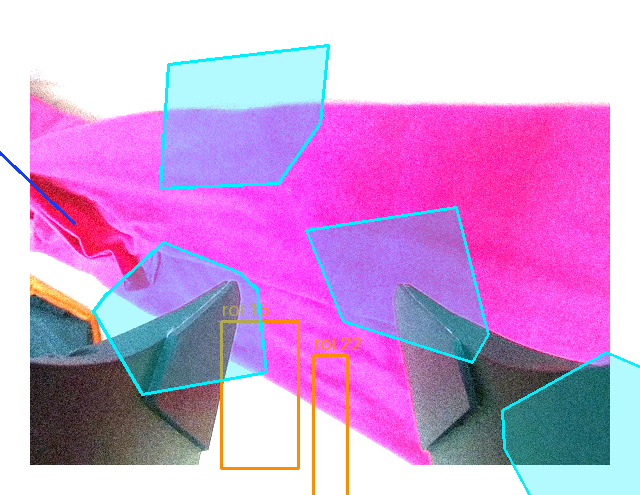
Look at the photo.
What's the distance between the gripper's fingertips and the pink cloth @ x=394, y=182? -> about 65 mm
